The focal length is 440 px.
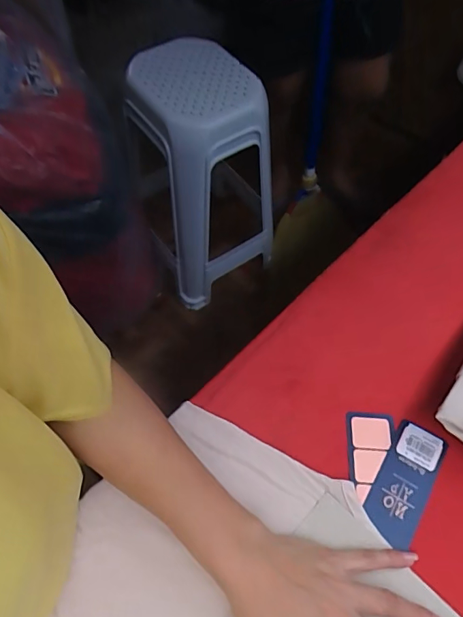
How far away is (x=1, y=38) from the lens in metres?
0.803

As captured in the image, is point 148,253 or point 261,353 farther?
point 148,253

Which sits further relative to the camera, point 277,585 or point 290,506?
point 290,506

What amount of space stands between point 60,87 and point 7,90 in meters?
0.112

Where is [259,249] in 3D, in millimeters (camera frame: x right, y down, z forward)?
(93, -194, 1443)

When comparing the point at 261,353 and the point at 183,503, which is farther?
the point at 261,353

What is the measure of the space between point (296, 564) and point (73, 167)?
0.796 m

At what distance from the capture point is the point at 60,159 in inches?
32.14

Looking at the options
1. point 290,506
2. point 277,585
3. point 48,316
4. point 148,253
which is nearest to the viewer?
point 48,316

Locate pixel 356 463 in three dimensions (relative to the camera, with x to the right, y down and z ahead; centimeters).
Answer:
(11.4, 14.1, 40.0)

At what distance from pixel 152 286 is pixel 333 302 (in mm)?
1039

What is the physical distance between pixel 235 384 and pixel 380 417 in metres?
0.145

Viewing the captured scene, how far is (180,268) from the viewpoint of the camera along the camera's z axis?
4.565 ft

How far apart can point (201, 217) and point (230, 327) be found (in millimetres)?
422

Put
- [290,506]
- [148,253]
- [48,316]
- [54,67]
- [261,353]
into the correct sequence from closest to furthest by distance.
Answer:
[48,316] → [290,506] → [261,353] → [54,67] → [148,253]

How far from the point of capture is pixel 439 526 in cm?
37.0

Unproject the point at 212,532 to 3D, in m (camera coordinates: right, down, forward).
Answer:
(-0.014, 0.165, 0.322)

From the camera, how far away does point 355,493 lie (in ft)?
1.247

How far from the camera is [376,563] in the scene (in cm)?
34.4

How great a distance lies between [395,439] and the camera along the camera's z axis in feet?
1.347

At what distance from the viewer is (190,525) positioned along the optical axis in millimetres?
329

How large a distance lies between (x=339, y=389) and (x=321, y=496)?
0.350 feet

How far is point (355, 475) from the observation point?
395 millimetres
